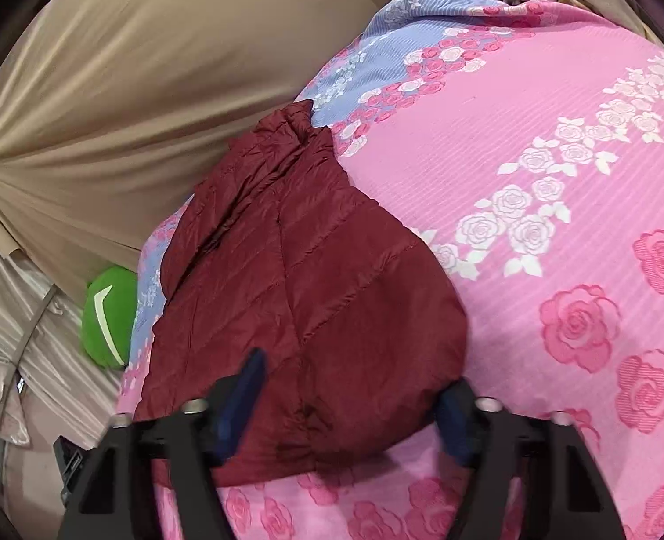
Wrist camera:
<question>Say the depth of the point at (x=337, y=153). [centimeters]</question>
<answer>Close to 31.8 centimeters.</answer>
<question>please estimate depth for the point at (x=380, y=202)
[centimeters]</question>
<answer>Depth: 20.0 centimeters.</answer>
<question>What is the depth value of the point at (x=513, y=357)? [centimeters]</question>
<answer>8.8 centimeters.</answer>
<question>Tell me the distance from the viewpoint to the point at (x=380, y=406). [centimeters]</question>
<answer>8.8 centimeters or so.</answer>
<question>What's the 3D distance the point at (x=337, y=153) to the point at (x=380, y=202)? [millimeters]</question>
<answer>About 154 millimeters, straight-line.</answer>
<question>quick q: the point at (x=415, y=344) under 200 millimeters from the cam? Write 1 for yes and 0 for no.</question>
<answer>1</answer>
